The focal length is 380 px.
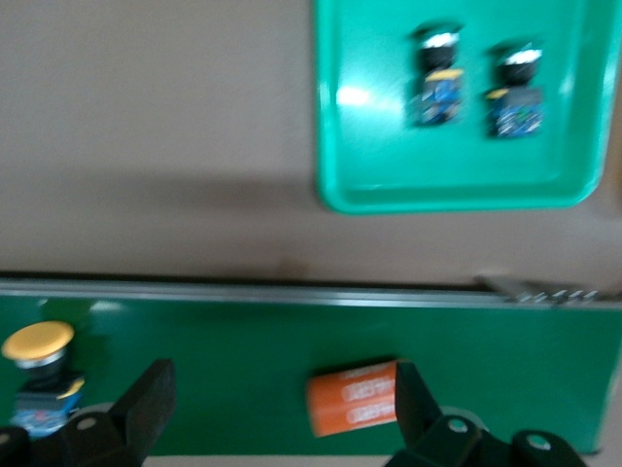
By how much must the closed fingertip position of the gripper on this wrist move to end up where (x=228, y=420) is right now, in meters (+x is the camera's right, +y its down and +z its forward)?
(-0.062, 0.101, 0.160)

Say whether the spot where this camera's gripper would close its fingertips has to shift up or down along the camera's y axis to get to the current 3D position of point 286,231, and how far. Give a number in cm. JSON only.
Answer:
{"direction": "up", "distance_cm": 6.3}

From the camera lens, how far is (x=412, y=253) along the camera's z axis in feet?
1.208

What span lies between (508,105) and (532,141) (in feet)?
0.193

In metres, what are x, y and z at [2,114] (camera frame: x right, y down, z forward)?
(-0.264, -0.103, 0.317)

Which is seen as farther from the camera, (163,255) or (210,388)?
(163,255)

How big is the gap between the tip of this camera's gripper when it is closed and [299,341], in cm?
14.8

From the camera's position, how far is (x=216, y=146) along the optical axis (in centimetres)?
33.3

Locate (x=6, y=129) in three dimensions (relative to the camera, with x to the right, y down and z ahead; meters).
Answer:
(-0.264, -0.090, 0.320)

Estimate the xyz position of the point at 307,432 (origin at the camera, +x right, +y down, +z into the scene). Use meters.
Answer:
(-0.005, 0.175, 0.332)

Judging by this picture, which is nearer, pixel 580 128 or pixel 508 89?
pixel 508 89

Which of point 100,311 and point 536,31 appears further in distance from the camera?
point 536,31

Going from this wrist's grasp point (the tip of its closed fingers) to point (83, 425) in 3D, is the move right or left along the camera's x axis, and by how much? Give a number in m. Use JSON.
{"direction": "left", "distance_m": 0.053}

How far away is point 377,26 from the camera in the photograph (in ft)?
1.039

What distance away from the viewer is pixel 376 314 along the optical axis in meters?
0.308

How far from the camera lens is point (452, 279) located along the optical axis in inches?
14.86

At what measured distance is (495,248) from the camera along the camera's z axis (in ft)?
1.218

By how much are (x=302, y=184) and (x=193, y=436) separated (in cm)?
24.2

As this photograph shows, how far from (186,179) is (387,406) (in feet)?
0.859

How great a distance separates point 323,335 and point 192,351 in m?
0.107

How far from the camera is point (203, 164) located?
33.7cm

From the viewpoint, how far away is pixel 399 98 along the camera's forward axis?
33.2cm

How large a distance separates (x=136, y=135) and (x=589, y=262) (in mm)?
454

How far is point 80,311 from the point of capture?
0.292 meters

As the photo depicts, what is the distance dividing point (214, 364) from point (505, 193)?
0.984ft
